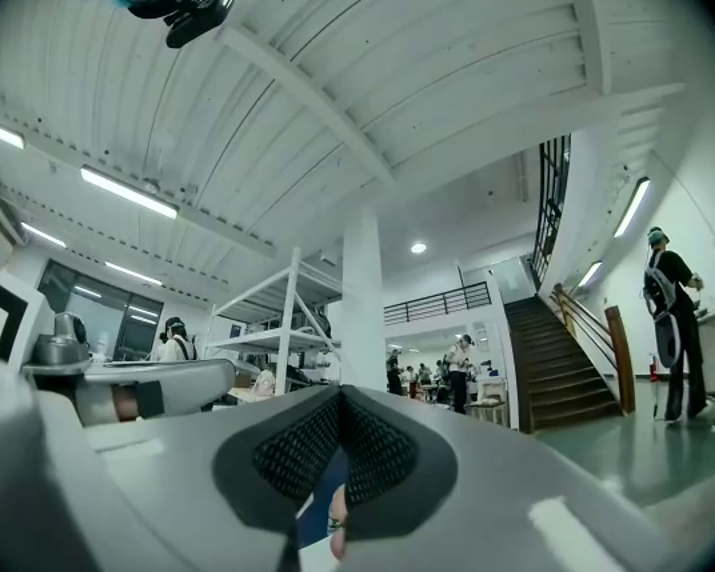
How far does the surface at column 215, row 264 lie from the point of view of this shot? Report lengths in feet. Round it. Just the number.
10
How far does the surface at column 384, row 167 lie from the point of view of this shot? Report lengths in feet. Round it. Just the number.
5
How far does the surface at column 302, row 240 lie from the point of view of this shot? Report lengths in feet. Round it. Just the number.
8
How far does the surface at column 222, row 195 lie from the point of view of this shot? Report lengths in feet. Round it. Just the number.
6
